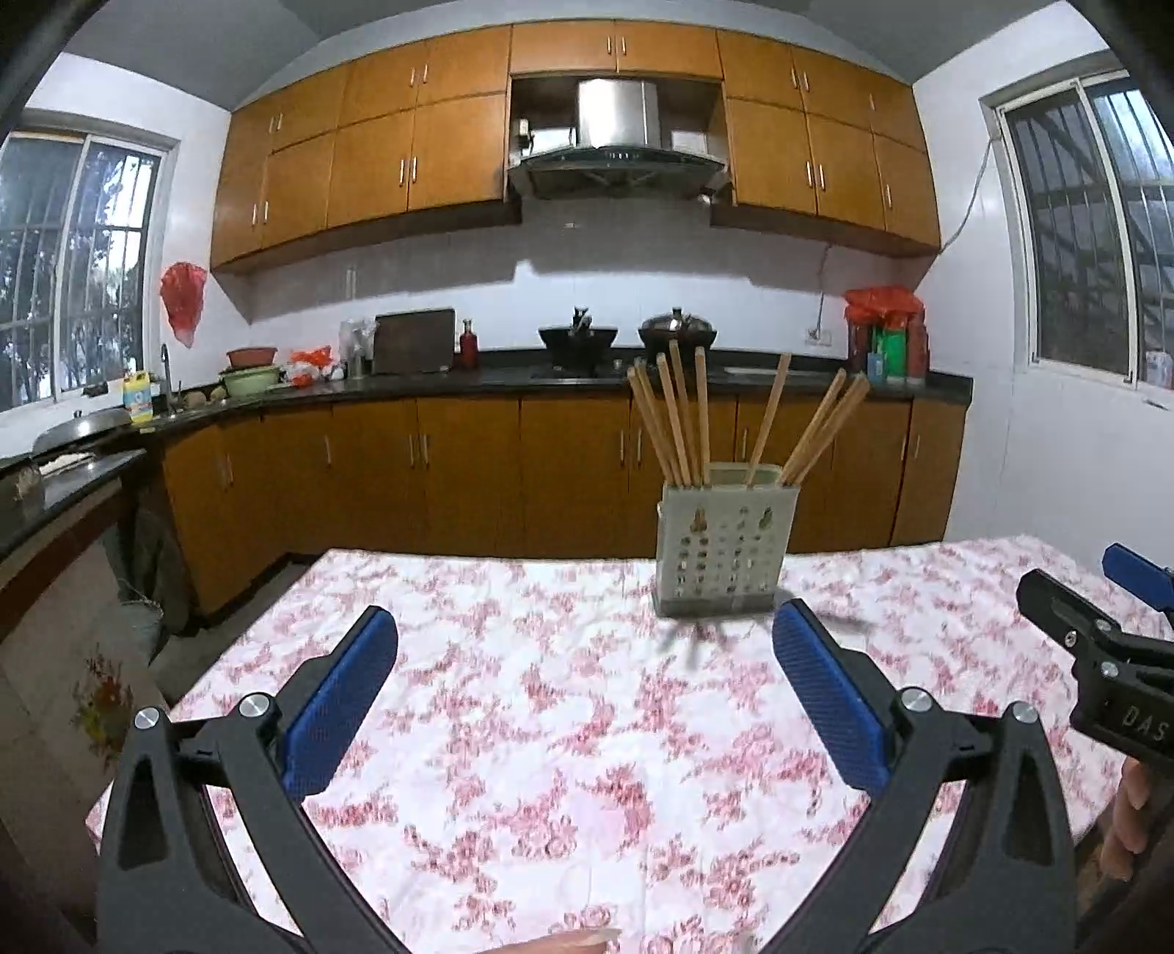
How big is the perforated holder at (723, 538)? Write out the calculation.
Real size ≈ 15.9 cm
Edges: (722, 615), (731, 463)
Size in pixels = sqrt((731 - 722)^2 + (615 - 463)^2) = 152 px
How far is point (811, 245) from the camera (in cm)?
186.1
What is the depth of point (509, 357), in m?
2.048
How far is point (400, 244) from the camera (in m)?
1.910
